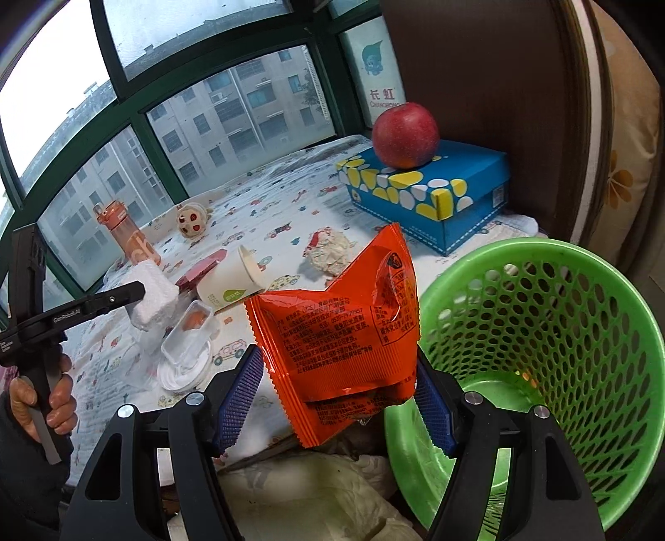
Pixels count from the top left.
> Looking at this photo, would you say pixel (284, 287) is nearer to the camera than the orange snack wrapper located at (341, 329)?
no
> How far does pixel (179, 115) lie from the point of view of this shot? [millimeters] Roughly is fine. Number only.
555
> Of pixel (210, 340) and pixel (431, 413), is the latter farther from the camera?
no
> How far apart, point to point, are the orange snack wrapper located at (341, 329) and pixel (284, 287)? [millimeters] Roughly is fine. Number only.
265
